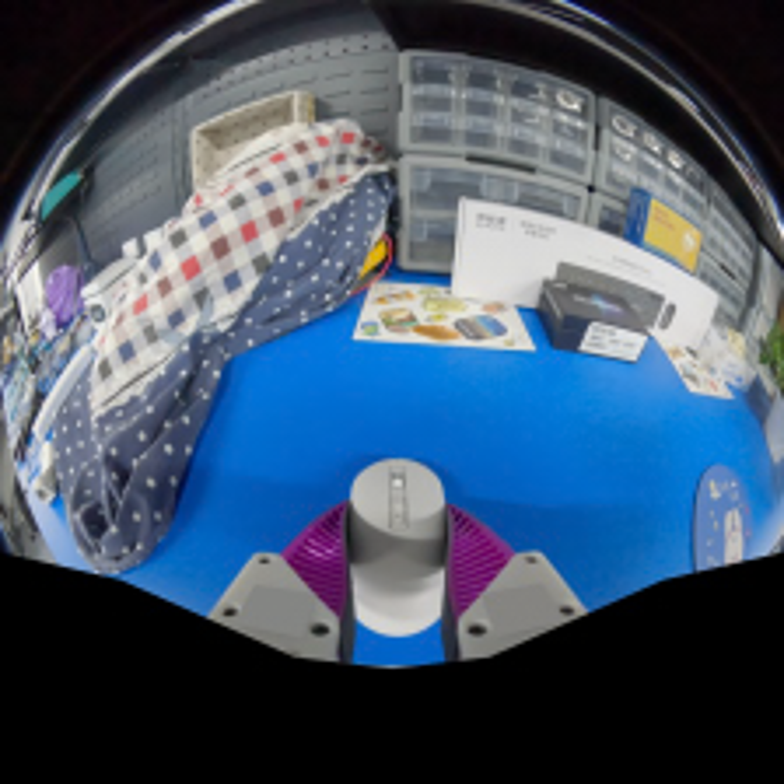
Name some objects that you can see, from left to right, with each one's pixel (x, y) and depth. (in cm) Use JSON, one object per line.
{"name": "checkered cloth", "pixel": [229, 232], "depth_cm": 24.6}
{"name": "purple object", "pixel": [316, 554], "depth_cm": 10.2}
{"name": "sticker sheet", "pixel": [393, 313], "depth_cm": 37.5}
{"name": "clear plastic drawer cabinet", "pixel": [432, 190], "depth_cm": 35.7}
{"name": "purple object", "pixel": [477, 554], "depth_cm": 10.4}
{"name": "white long box", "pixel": [502, 253], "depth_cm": 34.6}
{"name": "black small box", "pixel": [582, 320], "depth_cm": 29.6}
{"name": "clear plastic drawer cabinet", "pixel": [607, 215], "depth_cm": 31.3}

